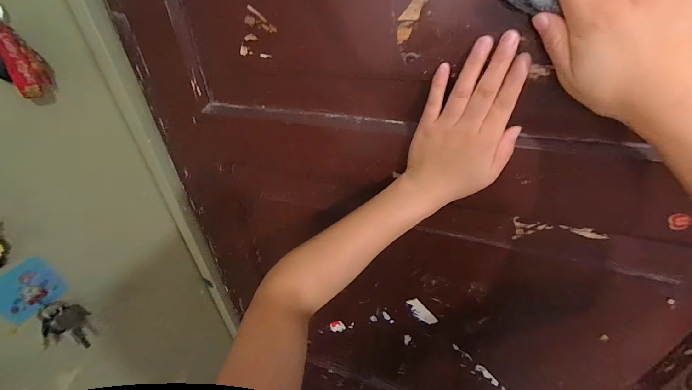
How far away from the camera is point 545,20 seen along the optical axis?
22.3 centimetres

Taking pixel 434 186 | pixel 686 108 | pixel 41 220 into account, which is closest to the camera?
pixel 686 108

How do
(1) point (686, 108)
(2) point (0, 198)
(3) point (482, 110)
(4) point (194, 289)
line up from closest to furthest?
(1) point (686, 108)
(3) point (482, 110)
(2) point (0, 198)
(4) point (194, 289)

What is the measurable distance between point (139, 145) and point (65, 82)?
0.14 m

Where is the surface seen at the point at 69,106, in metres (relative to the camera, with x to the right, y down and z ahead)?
(-0.464, -0.148, 0.505)

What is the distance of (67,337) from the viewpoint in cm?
52.3

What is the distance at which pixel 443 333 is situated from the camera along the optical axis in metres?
0.82

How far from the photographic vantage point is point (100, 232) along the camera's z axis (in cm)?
57.2

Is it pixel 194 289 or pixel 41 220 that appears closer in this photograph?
pixel 41 220

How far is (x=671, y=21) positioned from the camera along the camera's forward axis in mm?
188

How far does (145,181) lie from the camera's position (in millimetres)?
623

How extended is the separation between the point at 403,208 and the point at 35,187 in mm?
599

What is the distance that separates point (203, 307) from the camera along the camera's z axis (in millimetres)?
776

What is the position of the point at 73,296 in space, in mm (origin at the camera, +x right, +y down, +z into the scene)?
(-488, 183, 539)

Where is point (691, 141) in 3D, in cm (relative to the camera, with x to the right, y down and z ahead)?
(21.5, -3.3, 18.6)

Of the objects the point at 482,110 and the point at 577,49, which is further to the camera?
the point at 482,110

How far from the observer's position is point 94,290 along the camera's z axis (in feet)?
1.89

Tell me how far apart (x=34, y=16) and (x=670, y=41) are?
70.8cm

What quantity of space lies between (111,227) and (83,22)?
35.7 cm

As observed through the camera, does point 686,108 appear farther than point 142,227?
No

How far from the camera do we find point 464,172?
0.965ft

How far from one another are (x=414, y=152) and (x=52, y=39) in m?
0.55
